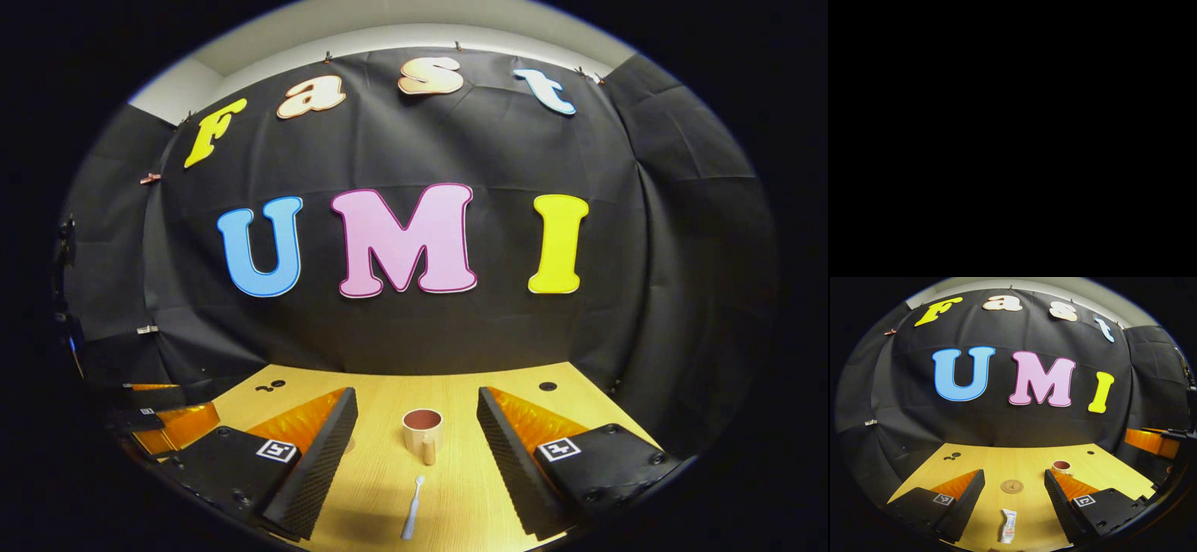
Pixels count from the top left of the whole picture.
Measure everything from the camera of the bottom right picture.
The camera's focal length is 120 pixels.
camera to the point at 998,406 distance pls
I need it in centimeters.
63.6 centimeters
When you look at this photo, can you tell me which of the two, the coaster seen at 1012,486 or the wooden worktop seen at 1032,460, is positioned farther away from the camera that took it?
the wooden worktop
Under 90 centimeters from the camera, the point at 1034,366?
yes
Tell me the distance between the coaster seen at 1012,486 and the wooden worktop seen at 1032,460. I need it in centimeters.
22.5 centimeters
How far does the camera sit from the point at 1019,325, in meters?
0.504 meters
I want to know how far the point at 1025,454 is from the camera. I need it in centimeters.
64.4 centimeters
